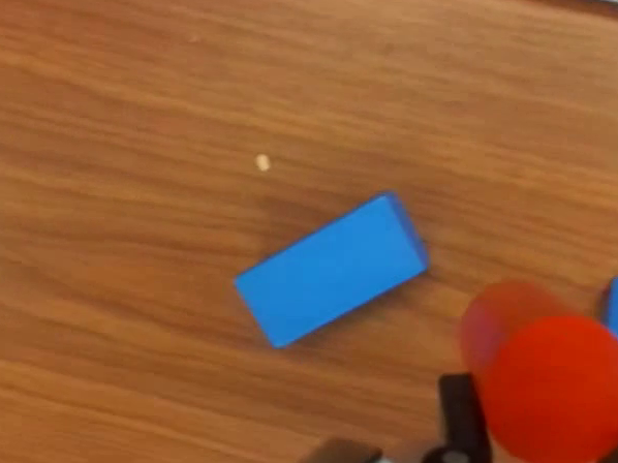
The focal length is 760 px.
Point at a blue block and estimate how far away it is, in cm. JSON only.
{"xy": [357, 259], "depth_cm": 25.7}
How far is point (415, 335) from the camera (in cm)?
28.4
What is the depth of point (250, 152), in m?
0.275
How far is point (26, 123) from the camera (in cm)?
28.0
